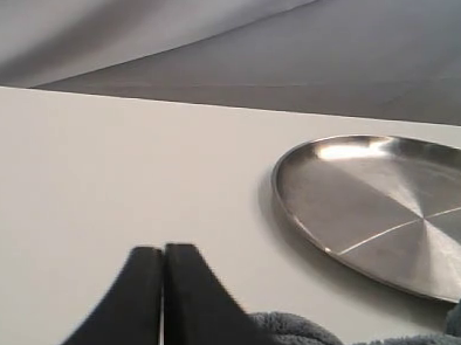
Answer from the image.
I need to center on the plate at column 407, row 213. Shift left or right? right
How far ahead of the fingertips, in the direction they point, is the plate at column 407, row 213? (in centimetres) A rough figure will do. around 35 centimetres
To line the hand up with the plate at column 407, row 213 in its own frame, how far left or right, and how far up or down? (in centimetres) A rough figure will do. 21 centimetres to the right, then 15 centimetres down
